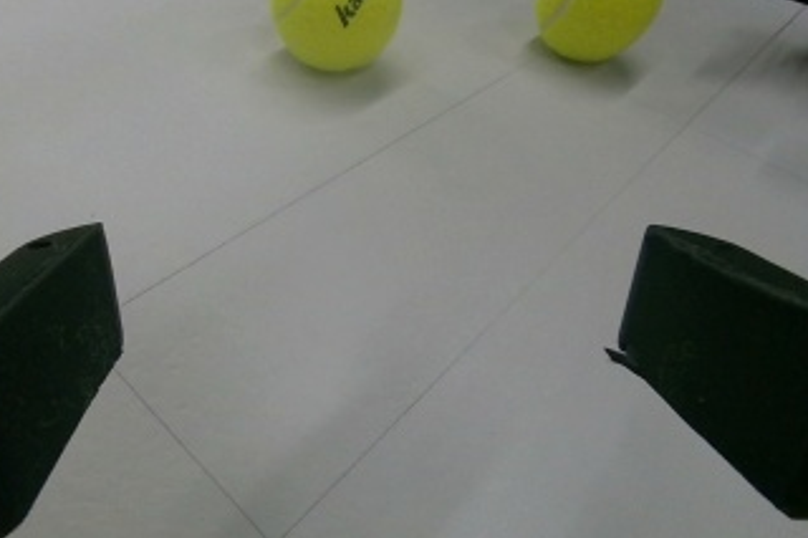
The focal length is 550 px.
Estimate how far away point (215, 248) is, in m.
0.202
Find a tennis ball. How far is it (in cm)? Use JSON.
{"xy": [334, 23], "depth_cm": 25.2}
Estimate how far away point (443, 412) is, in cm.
16.9
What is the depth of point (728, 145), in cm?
28.8
